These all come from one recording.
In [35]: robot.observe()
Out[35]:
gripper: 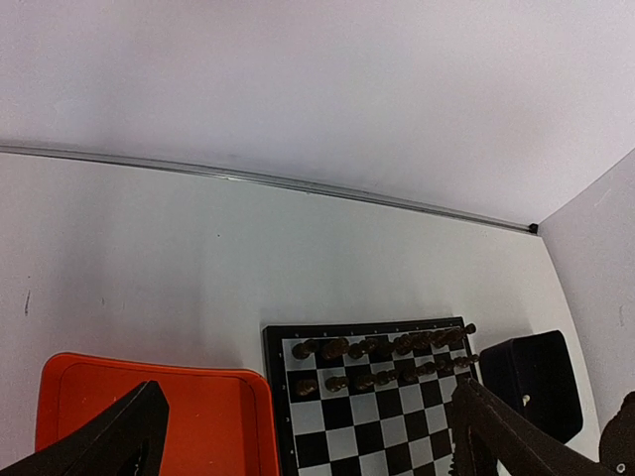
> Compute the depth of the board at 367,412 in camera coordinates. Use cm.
About 31.0 centimeters
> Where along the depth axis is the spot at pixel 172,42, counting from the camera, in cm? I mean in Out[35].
About 27.9 centimeters
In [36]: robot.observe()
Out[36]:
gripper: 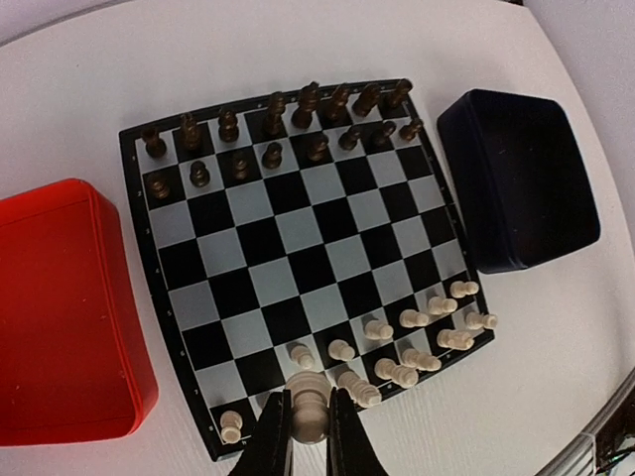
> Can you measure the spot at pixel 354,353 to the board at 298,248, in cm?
About 9.6 centimeters
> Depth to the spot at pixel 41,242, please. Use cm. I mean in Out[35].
About 28.0 centimeters
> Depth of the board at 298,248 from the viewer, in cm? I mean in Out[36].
About 26.4 centimeters
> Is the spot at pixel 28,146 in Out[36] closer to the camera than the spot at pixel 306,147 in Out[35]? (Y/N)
Y
